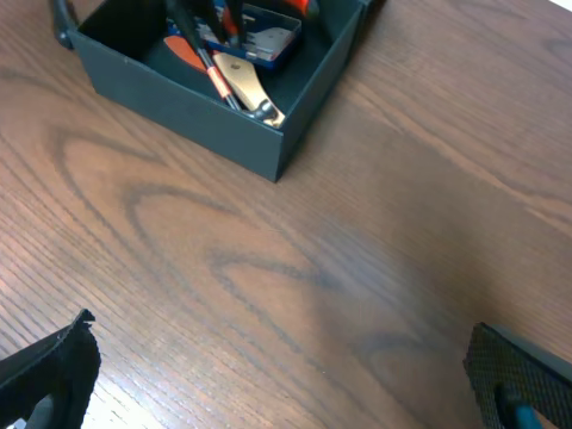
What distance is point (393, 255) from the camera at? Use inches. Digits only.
13.7

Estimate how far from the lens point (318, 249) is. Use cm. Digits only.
34.2

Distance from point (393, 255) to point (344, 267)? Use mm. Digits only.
47

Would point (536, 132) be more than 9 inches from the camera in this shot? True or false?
True

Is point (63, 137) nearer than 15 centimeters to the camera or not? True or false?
False

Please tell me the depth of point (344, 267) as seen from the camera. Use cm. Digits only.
33.9

